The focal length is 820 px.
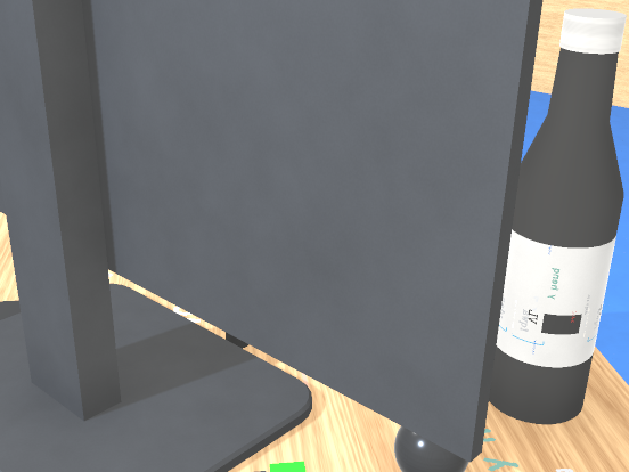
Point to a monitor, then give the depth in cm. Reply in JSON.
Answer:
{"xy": [209, 175], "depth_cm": 36.0}

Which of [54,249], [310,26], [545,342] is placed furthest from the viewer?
[545,342]

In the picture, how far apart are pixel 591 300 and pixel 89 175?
27.7 cm

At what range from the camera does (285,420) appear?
1.522ft

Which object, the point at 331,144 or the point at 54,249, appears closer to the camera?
the point at 331,144

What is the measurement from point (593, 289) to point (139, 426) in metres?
0.262

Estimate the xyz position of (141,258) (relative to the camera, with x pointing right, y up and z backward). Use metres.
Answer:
(-0.088, -0.011, -0.417)

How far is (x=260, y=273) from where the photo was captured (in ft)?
1.167

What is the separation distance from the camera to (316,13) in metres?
0.291

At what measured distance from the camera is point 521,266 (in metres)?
0.451

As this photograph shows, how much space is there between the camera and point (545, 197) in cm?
42.9

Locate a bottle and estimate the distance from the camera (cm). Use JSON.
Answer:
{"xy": [562, 232], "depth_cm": 43.0}

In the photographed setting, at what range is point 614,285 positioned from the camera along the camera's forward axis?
220.1cm

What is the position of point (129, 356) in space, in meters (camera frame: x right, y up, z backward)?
(-0.118, -0.076, -0.520)

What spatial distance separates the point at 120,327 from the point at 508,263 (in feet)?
0.857

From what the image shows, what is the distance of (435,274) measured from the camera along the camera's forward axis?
289 mm

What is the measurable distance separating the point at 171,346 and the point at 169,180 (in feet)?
0.596

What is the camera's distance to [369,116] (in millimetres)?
288
